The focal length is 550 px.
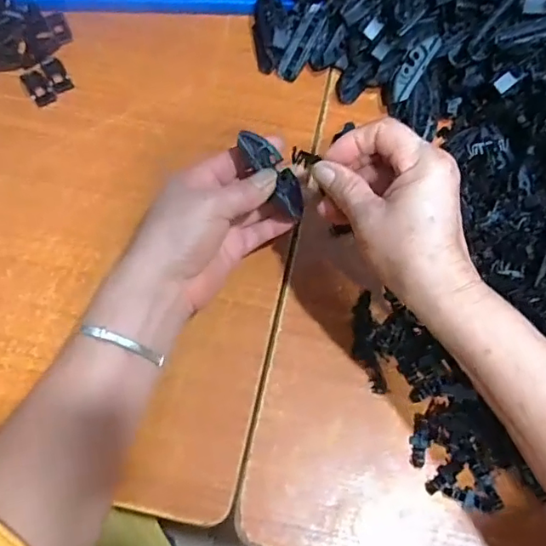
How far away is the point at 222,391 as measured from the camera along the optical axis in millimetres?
399

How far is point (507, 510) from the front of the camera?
0.371m

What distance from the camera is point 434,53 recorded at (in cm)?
49.9

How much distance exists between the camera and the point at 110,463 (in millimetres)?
315

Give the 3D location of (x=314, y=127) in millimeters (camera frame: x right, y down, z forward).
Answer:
(38, -135, 506)

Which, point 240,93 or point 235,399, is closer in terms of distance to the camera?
point 235,399

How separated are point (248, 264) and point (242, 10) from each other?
0.286 m

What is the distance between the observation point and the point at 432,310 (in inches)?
12.37

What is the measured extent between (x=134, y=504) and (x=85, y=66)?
39.3 cm

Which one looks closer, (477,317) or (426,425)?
(477,317)

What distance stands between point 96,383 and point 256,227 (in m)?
0.168

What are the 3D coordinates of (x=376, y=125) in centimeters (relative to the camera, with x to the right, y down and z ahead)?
(6.4, -9.1, 33.9)

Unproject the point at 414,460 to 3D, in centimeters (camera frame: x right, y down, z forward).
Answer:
(9.9, 13.1, 38.3)

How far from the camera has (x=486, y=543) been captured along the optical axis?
36.9 cm

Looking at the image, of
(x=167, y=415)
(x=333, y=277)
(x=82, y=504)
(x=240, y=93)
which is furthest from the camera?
(x=240, y=93)

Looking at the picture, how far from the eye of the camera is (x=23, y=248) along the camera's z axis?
44.0 centimetres

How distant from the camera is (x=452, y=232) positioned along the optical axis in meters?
0.318

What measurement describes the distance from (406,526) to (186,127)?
0.369 metres

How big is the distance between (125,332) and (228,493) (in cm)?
13.5

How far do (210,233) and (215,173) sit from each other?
6.1cm

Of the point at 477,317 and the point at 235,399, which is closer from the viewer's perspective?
the point at 477,317

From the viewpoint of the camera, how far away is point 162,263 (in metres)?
0.337

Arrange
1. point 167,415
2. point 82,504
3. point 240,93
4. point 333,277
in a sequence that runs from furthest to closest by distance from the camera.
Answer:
1. point 240,93
2. point 333,277
3. point 167,415
4. point 82,504
